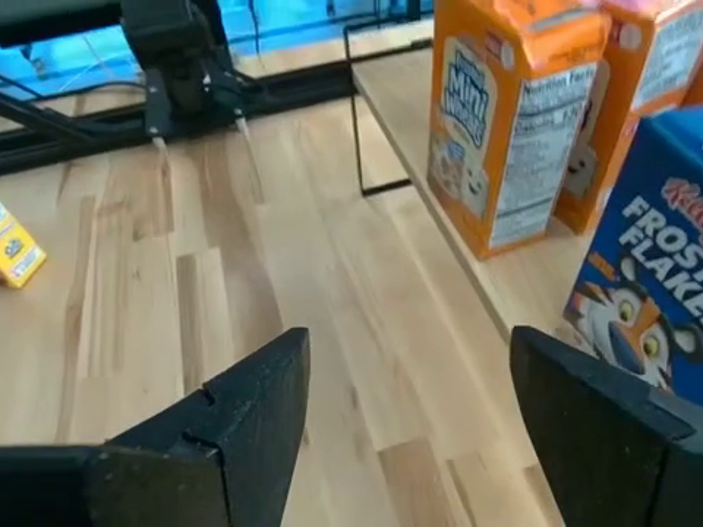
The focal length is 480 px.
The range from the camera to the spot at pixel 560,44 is seven inches.
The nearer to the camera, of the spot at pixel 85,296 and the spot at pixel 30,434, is the spot at pixel 30,434.
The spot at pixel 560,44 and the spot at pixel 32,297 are twenty inches apart.
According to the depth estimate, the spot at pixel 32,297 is eighteen inches from the camera.
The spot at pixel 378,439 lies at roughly fourteen inches from the camera.
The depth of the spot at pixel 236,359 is sixteen inches.
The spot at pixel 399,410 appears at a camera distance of fourteen inches.
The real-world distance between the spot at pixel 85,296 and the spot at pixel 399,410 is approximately thirteen inches.
